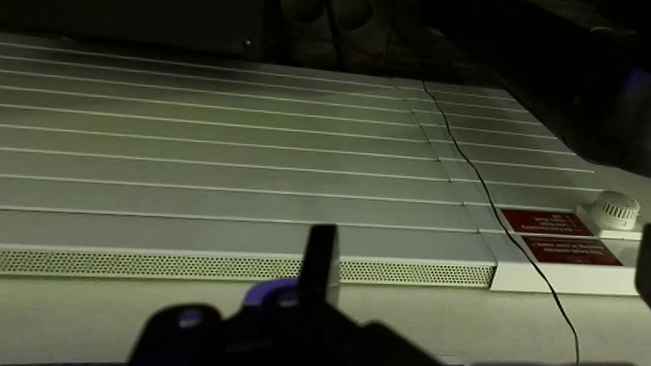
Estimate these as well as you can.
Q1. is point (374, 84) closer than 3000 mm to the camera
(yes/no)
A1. Yes

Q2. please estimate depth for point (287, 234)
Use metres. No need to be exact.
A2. 0.71 m

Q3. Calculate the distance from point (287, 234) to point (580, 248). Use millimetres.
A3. 409 mm

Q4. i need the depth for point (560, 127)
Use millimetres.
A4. 716 mm

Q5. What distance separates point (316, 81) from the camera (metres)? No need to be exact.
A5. 1.25 m

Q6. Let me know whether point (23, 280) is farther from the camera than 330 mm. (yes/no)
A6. Yes

